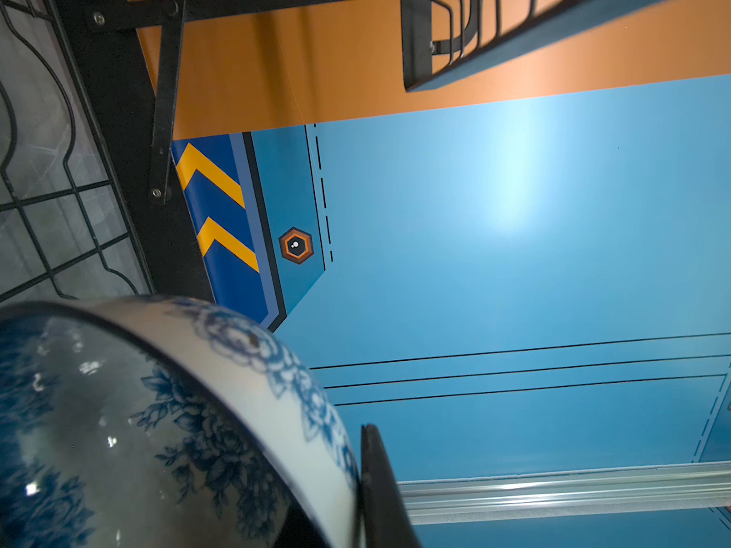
[INFO] more distant of the surface at <16, 417> / the surface at <616, 333>: surface at <616, 333>
[INFO] Euclidean distance the surface at <7, 434> to the surface at <485, 409> (centimetres): 55
[INFO] depth at the surface at <703, 422> (centimetres): 54
[INFO] the surface at <7, 434> range from camera (centimetres): 9
[INFO] range the surface at <16, 417> to the surface at <332, 144> (centimetres): 33
[INFO] the surface at <524, 347> or the surface at <332, 144> in front: surface at <332, 144>
[INFO] the surface at <485, 409> distance to camera (centimetres): 51
